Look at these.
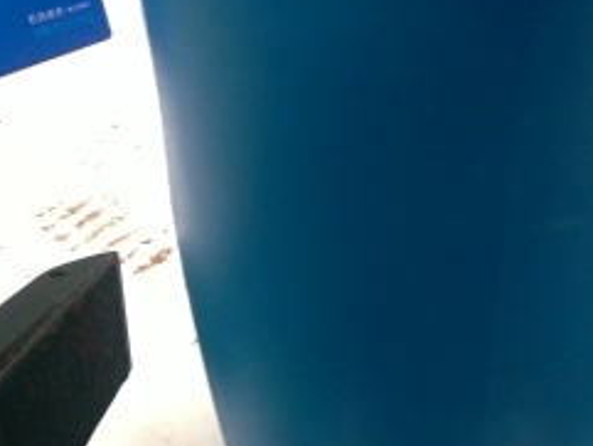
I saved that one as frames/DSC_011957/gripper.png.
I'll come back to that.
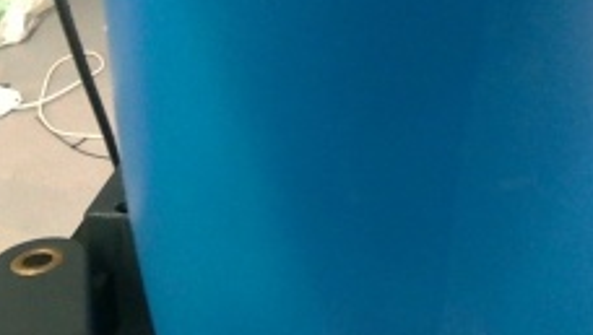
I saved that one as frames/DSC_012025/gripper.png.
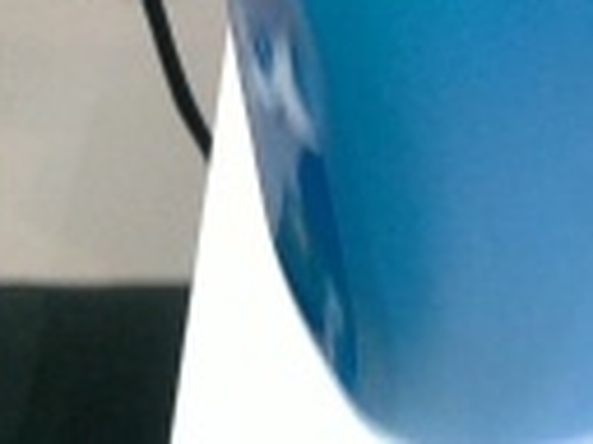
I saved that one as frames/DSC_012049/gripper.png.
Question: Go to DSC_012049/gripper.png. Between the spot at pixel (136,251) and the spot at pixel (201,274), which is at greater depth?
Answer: It's the spot at pixel (136,251).

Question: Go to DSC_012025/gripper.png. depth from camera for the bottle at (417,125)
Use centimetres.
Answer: Around 4.2 cm.

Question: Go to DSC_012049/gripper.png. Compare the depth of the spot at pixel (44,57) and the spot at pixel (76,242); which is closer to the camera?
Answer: The closer one is the spot at pixel (76,242).

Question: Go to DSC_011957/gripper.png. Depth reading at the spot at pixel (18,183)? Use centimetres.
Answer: Approximately 24.7 cm.

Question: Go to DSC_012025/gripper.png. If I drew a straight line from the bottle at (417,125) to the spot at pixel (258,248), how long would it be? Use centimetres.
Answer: About 1.8 cm, straight-line.

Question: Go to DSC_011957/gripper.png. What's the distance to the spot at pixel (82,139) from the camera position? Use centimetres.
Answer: 28.0 cm.

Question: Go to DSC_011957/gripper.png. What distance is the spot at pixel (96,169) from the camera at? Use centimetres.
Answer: 25.1 cm, roughly.

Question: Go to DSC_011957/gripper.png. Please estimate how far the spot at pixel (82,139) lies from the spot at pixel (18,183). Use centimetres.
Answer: Just about 4.4 cm.

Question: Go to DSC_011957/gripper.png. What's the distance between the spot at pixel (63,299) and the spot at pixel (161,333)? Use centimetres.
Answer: 8.8 cm

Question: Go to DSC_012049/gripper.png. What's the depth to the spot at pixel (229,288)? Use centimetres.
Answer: Close to 28.5 cm.

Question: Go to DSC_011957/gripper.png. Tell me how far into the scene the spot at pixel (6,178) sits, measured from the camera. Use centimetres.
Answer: 25.3 cm or so.

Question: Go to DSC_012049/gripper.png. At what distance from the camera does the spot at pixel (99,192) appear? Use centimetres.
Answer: The camera is 127.2 cm from the spot at pixel (99,192).

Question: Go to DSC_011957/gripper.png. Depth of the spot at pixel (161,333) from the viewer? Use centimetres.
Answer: Roughly 16.2 cm.

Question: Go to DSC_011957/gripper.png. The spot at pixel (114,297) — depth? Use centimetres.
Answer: Approximately 9.0 cm.

